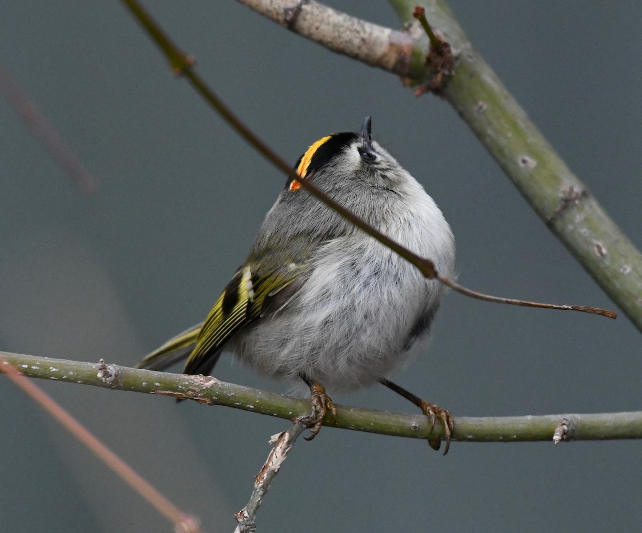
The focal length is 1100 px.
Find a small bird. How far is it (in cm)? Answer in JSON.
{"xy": [330, 281], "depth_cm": 26.2}
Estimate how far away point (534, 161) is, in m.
0.23
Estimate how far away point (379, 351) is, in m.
0.27
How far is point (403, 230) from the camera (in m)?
0.26
